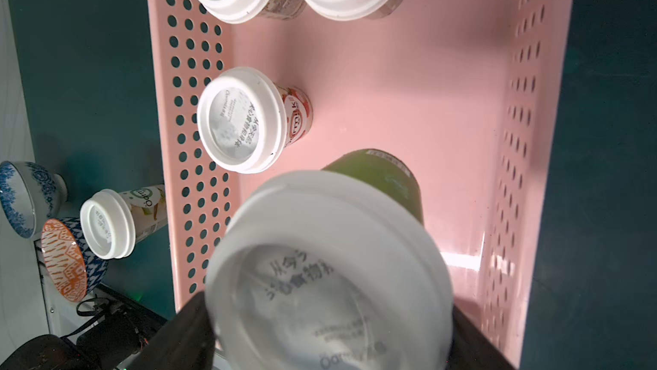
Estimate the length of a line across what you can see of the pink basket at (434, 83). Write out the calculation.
Physical span ≈ 25.3 cm
Edge pixels: (160, 129), (553, 129)
Apparent span = 553 − 160 = 393 px
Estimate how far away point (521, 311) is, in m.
0.141
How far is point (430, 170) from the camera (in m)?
0.226
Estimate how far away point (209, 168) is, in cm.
28.6
